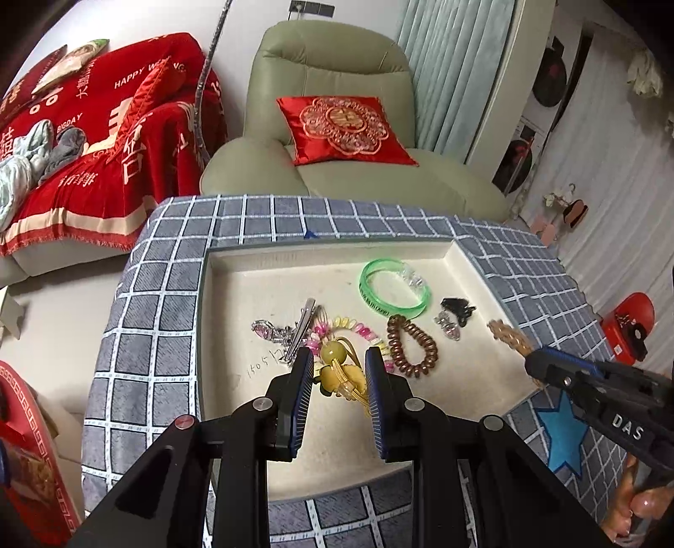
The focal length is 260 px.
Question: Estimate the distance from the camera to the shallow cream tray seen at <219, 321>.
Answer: 20.5 cm

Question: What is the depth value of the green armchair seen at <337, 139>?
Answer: 71.0 cm

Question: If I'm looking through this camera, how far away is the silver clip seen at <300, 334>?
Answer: 20.4 cm

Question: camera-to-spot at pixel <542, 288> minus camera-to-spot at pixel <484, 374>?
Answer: 13.0 cm

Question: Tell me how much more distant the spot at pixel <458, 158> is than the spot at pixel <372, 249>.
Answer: 74.5 cm

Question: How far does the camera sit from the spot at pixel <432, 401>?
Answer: 19.4 cm

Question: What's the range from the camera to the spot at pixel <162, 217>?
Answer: 27.8 cm

